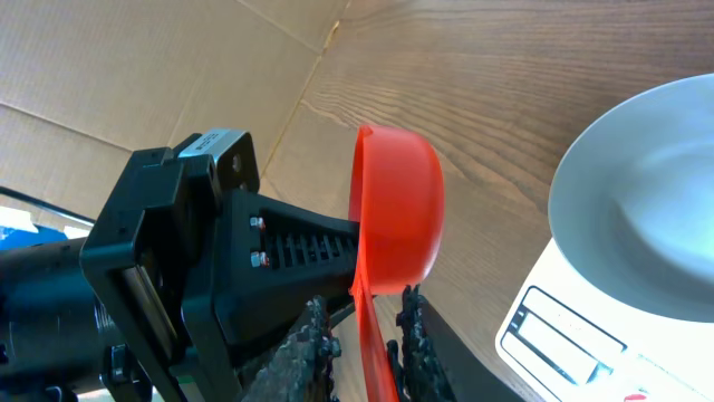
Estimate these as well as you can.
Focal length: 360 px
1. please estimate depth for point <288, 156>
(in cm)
80.0
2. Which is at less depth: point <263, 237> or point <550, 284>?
point <263, 237>
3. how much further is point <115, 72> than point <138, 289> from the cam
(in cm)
60.2
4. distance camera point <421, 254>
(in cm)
11.8
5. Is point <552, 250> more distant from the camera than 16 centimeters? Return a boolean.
true
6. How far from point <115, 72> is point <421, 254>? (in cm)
80.0
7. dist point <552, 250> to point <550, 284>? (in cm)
2.4
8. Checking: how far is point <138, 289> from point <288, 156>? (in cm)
72.0
